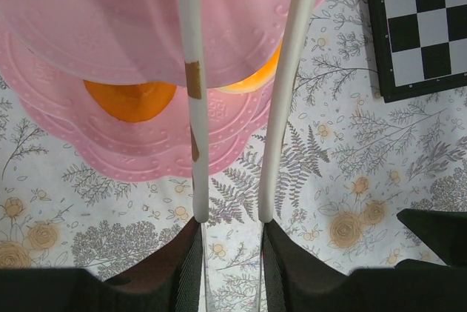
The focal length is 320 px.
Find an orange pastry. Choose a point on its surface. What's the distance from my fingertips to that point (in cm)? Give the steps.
Where the fingertips would meet: at (235, 219), depth ≈ 14.9 cm
Orange pastry: at (135, 101), depth ≈ 21.3 cm
Forward = object depth − fingertip depth = 21.3 − 14.9 = 6.4 cm
Right of the fingertips ≈ -6.8 cm
Down from the fingertips ≈ -7.0 cm
Total distance = √(forward² + right² + down²) = √(6.4² + (-6.8)² + (-7.0)²) = 11.7 cm
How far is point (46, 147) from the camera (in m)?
0.313
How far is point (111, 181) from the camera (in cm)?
32.8
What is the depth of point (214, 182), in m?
0.347
